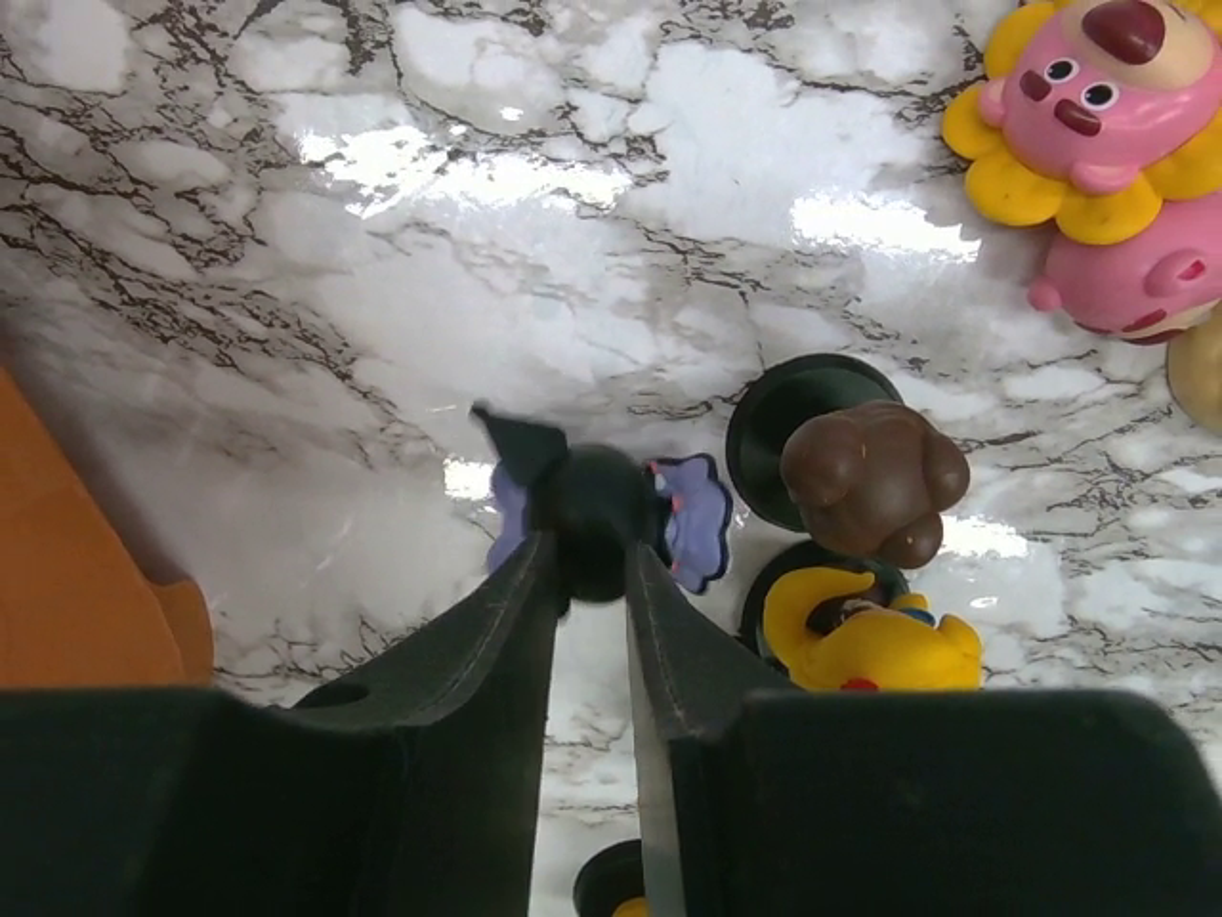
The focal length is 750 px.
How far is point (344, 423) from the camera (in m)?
0.19
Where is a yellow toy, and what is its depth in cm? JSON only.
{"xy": [875, 648], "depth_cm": 14.7}
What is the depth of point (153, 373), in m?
0.19
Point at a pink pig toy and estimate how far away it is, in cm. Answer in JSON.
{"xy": [1148, 287], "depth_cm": 14.7}
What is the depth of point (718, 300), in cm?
18.3
